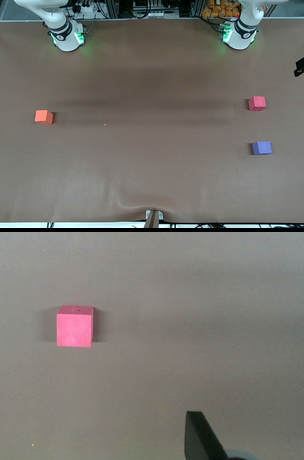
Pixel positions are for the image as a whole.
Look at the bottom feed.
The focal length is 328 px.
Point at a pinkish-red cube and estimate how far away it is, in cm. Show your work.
Location: (76, 327)
Endpoints: (56, 326), (93, 326)
Apparent span = 93 - 56 = 37 px
Actual span ≈ 6.4 cm
Distance from the camera = focal length × actual span / apparent span = 328 × 6.4 / 37 = 56.7 cm
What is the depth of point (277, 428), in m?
0.673
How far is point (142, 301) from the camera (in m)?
0.613
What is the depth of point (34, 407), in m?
0.662
